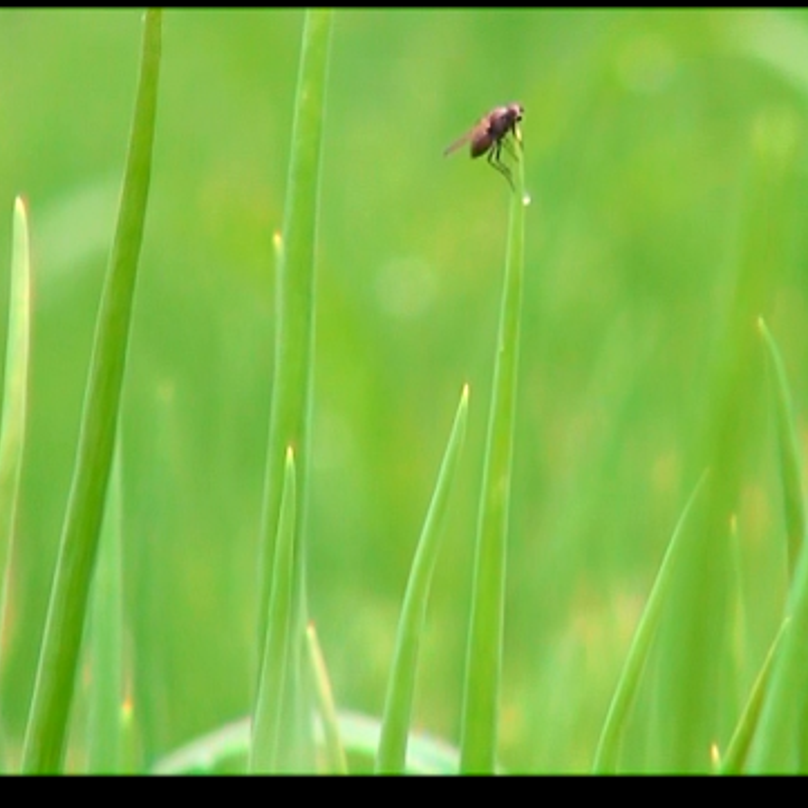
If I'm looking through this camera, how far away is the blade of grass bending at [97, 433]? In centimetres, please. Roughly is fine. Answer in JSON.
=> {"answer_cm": 23}
